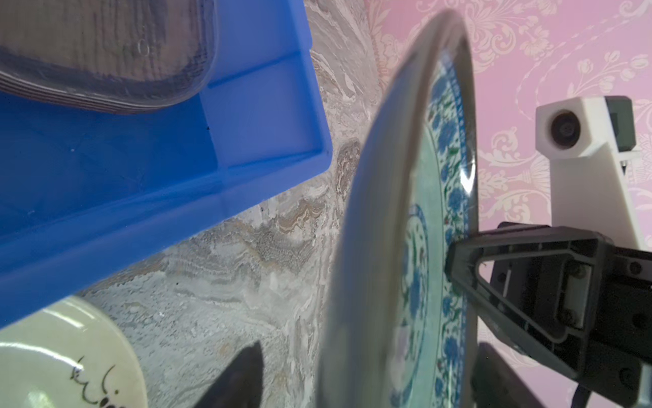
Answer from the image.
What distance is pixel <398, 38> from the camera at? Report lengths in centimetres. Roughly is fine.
Roughly 64 cm.
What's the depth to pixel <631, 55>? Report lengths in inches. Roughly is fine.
Pixel <631, 55> sits about 19 in away.
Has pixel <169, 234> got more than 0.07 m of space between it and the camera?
yes
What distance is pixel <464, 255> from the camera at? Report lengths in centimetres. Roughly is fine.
Roughly 15 cm from the viewpoint.
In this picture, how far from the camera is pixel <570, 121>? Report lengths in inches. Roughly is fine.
It's about 7 in away.
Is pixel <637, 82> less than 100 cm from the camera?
yes
